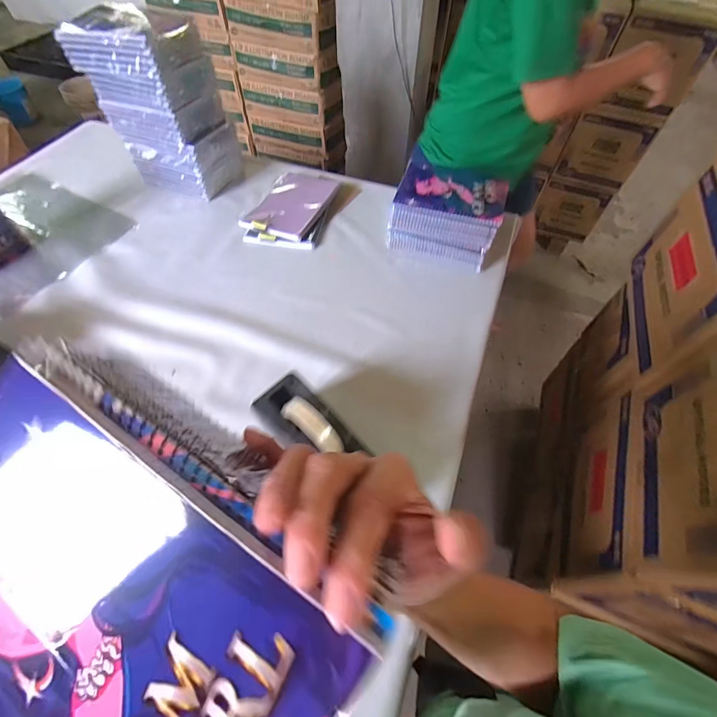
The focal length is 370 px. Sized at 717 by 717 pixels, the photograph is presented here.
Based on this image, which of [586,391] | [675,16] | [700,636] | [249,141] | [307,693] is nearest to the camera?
[307,693]

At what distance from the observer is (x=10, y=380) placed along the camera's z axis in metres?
0.18

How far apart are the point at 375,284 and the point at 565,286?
5.347 feet

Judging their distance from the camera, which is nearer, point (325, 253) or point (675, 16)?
point (325, 253)

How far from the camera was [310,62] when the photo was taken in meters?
1.35

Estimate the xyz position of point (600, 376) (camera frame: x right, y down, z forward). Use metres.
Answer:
(0.588, 0.044, 0.889)

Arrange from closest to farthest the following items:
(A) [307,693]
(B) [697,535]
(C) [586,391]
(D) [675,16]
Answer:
(A) [307,693] → (B) [697,535] → (C) [586,391] → (D) [675,16]

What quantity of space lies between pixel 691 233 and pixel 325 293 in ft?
2.27

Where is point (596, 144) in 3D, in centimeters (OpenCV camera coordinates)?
(92.7, -83.5, 142.7)

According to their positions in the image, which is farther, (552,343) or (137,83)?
(552,343)

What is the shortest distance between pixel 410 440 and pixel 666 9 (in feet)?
5.41

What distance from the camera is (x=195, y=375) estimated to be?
0.60 metres

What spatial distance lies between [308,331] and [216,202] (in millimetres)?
437

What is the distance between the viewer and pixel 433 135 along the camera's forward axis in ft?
2.83

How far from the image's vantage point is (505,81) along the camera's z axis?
0.70m

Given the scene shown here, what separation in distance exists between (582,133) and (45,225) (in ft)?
5.85

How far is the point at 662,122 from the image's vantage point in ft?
4.22

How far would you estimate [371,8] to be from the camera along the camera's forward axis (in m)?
1.06

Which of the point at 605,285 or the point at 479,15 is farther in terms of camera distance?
the point at 605,285

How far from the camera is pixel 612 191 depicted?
1523mm

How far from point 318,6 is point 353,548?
5.444ft

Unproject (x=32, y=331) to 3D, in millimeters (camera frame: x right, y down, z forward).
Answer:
(-564, -46, 633)

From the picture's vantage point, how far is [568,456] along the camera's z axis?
0.93 meters
